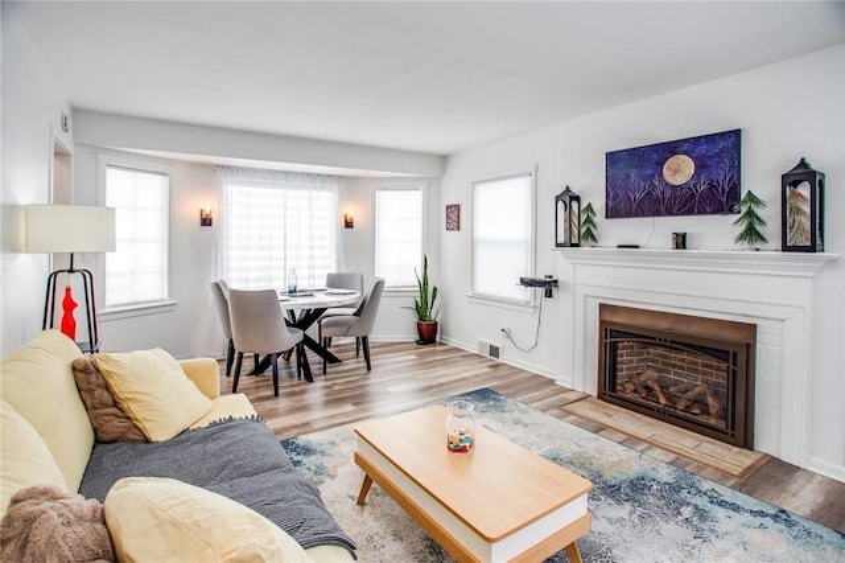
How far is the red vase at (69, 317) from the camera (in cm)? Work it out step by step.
Edge pixels: (70, 285), (67, 336)
Actual size ≈ 32.2 cm
Size in the image = sqrt((70 - 67)^2 + (336 - 285)^2) = 51 px
Focal length ≈ 470 px
Distance = focal length * actual size / size in the image = 470 * 32.2 / 51 = 296.7 cm
